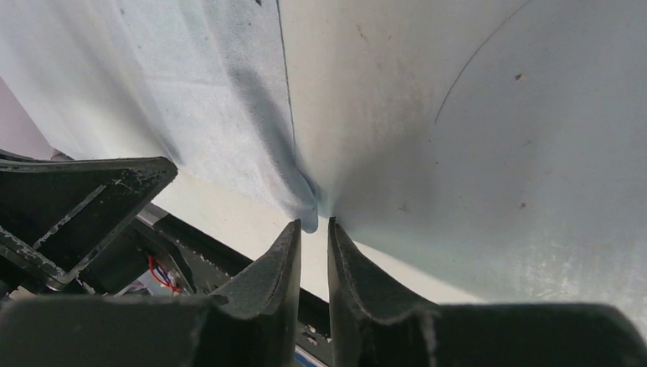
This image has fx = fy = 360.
Compute the depth of pixel (536, 232) in camera coordinates. Measure in centimeters.
=> 9 cm, roughly.
How far back from the lens is pixel (338, 155)? Measure in centimeters.
=> Maybe 13 cm.
How far is pixel (318, 318) from me, looking through this camera? Measure in centimeters.
=> I'd estimate 23 cm.
How far is pixel (349, 12) from pixel (536, 232)? Measure in centimeters.
=> Roughly 7 cm.
So how far away from us is pixel (451, 73) in this picture? Measure in centimeters.
=> Estimated at 8 cm.
Could you estimate how far pixel (493, 151) is from the camera? Measure in centimeters.
=> Depth: 9 cm.
